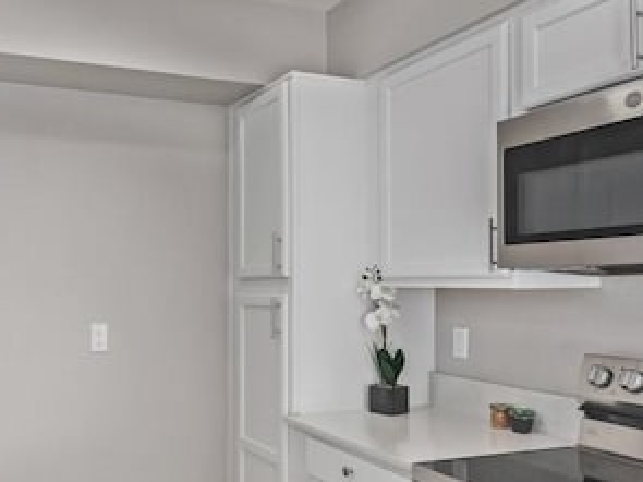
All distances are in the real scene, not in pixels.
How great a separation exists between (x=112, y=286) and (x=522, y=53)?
1.64 m

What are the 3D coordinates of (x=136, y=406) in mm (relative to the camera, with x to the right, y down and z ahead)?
(-753, 675, 2726)

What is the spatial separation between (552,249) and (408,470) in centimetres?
65

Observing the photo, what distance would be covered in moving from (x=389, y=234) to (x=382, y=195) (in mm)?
142

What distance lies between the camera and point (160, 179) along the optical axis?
284cm

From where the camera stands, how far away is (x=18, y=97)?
2.57 metres

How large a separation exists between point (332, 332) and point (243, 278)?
1.55 feet

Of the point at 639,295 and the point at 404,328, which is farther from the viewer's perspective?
the point at 404,328

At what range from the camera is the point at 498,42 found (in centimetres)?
213

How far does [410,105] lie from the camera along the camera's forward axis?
2.42 m

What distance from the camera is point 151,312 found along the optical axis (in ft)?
9.15

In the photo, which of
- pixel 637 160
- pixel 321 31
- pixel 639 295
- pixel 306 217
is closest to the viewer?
pixel 637 160

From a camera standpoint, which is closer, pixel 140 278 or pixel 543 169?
pixel 543 169

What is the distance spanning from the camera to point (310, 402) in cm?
245

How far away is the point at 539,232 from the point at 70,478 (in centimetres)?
190

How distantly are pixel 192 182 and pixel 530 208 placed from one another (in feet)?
4.77

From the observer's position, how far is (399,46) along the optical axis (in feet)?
8.48

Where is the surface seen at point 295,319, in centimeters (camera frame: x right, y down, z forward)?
(-10, 27, 244)

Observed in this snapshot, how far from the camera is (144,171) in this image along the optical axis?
2.81 meters

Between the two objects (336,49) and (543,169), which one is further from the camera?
(336,49)

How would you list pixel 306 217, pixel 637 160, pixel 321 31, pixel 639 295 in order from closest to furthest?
pixel 637 160 < pixel 639 295 < pixel 306 217 < pixel 321 31

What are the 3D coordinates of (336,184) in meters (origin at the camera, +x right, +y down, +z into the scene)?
(0.04, -0.19, 2.55)

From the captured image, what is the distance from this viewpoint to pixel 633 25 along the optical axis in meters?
1.79
